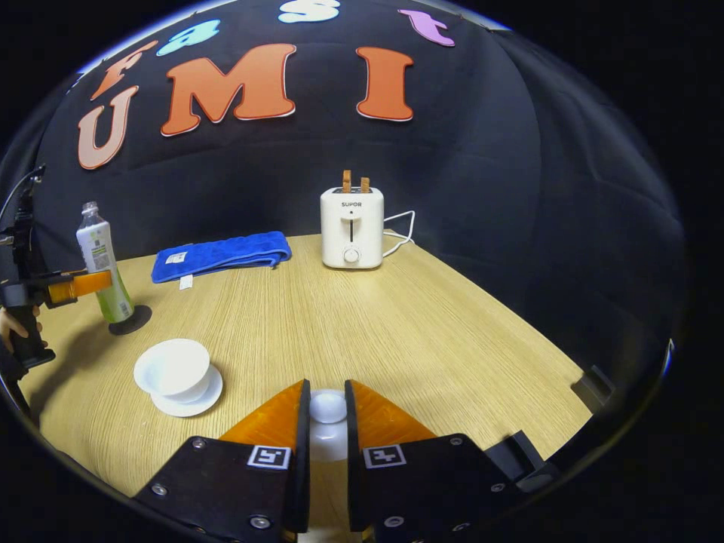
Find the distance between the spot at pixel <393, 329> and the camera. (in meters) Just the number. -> 0.339
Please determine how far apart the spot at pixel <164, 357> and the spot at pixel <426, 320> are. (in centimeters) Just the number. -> 35.7
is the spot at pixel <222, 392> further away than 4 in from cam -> Yes.
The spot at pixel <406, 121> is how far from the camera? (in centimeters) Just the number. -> 62.0
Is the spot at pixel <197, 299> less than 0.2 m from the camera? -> No.
